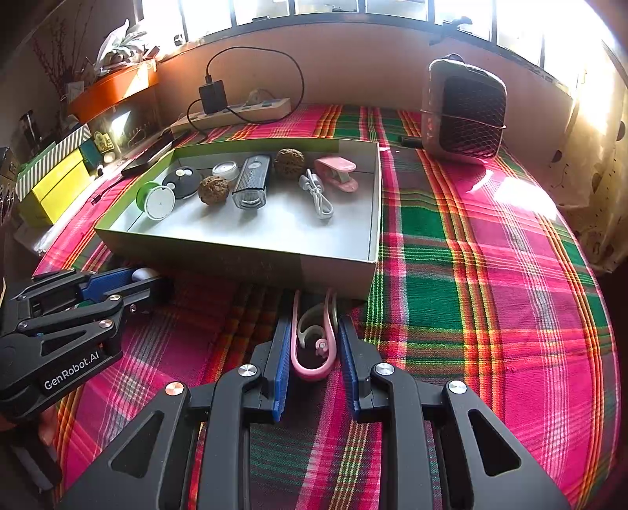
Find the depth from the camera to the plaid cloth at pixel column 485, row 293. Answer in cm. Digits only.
13.4
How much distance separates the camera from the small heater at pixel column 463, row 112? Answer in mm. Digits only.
192
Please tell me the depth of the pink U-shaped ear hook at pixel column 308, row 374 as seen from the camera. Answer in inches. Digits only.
4.0
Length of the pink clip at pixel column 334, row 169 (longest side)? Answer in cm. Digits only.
4.1
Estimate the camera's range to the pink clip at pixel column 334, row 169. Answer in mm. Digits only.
193
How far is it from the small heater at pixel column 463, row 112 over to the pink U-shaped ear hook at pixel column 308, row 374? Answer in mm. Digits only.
293
